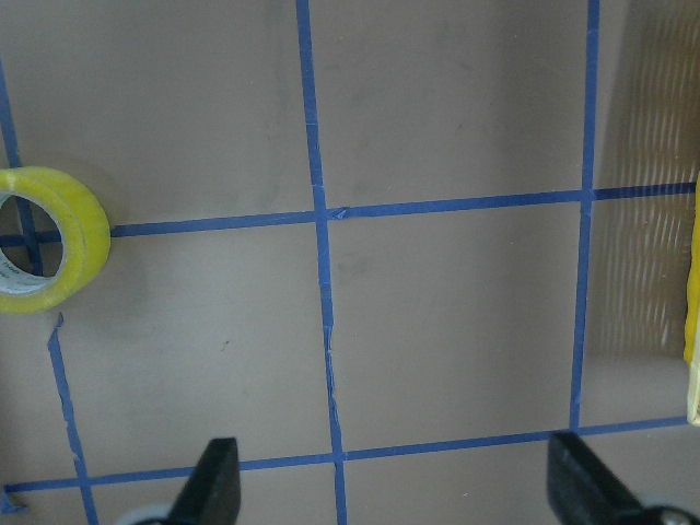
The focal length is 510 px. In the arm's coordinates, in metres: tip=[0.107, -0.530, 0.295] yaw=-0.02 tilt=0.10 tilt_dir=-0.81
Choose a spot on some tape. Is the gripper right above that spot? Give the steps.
Tape: at (69, 202)
Spot straight below the gripper: (343, 268)
Error right in the picture ≈ -0.207 m
Error up in the picture ≈ 0.067 m
Picture right, in the arm's axes = (cos(yaw), sin(yaw)) = (cos(-0.02), sin(-0.02)) = (1.000, -0.020)
Picture up, in the arm's axes = (-sin(yaw), cos(yaw)) = (0.020, 1.000)
Move = error right × picture right + error up × picture up = -0.207 × (1.000, -0.020) + 0.067 × (0.020, 1.000) = (-0.206, 0.071) m
Target = tip + move = (0.107, -0.530) + (-0.206, 0.071) = (-0.099, -0.459) m
Length of the move = √((-0.206)² + 0.071²) = 0.218 m
Lined up (within 0.02 m)? 0.218 ≥ 0.02, so no
